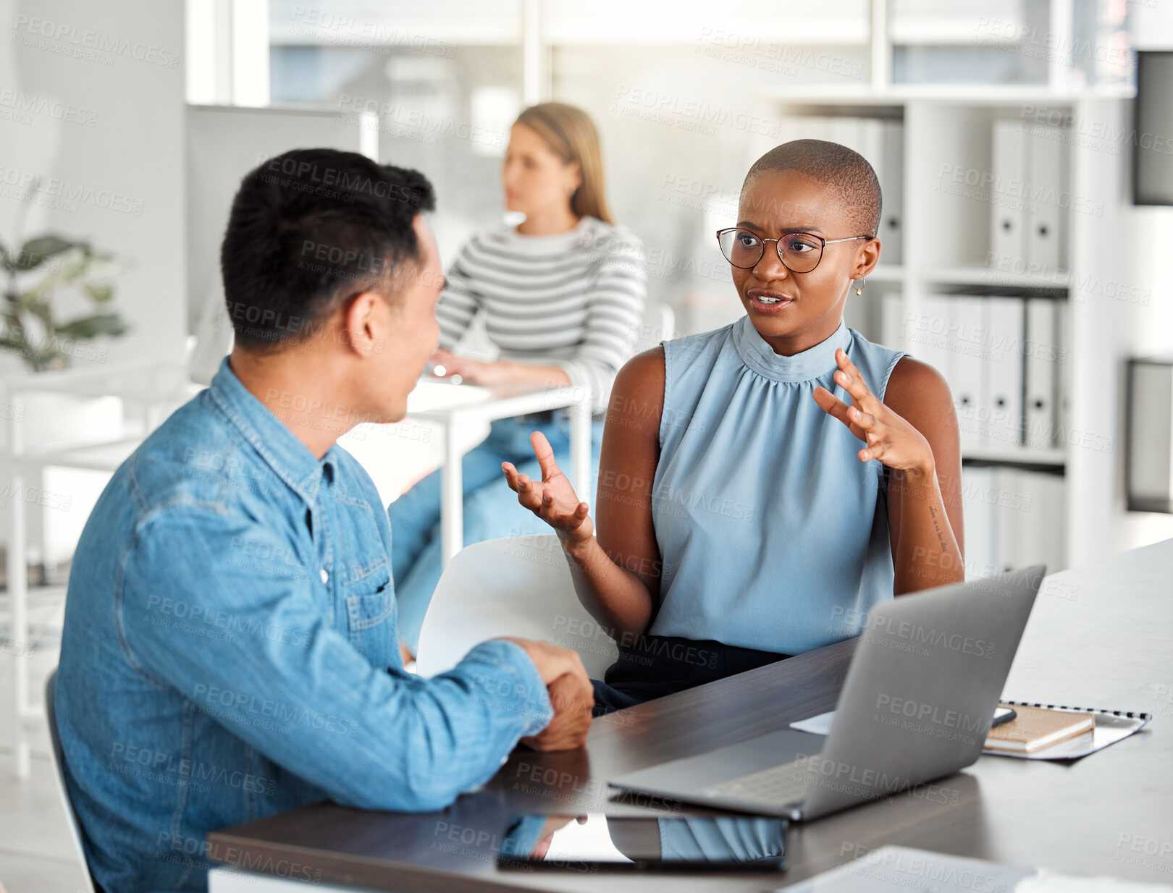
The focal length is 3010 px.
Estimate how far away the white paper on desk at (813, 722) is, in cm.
359.0
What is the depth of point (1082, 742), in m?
3.618
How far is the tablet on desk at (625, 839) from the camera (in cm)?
287.1
